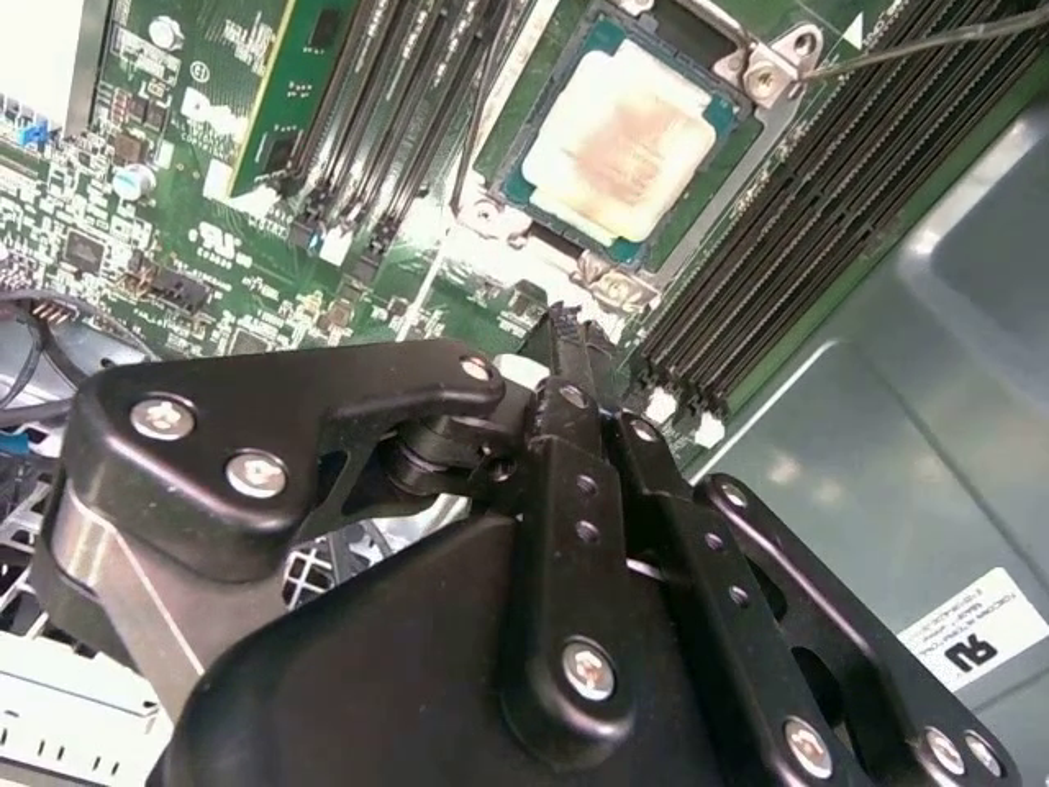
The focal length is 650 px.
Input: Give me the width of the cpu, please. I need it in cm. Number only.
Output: 4.3
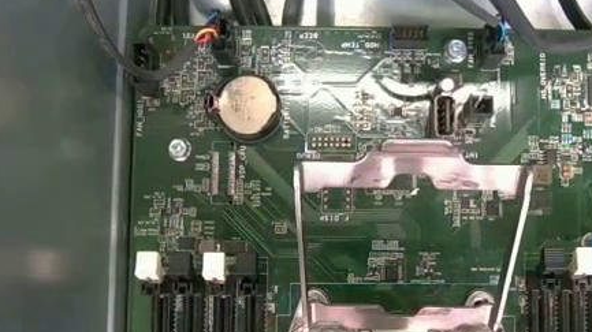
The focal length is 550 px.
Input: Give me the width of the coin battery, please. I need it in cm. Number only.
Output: 2.2
